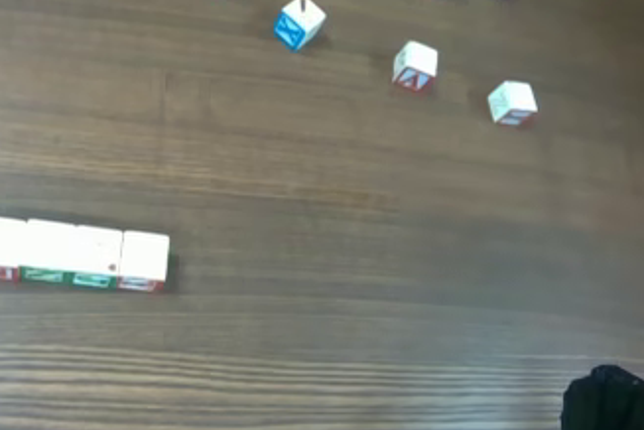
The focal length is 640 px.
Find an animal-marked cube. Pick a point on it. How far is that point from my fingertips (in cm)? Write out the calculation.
Where the fingertips would meet: pixel (268, 399), depth ≈ 9.5 cm
Animal-marked cube: pixel (302, 20), depth ≈ 54.6 cm
Ahead = object depth - fingertip depth = 54.6 - 9.5 = 45.1 cm
Right of the fingertips ≈ 2.4 cm
Down from the fingertips ≈ -16.4 cm
Distance = sqrt(ahead^2 + right^2 + down^2) = sqrt(45.1^2 + 2.4^2 + (-16.4)^2) = 48.0 cm
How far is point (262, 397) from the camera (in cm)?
42.8
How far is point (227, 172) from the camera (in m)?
0.493
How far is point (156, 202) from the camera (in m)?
0.464
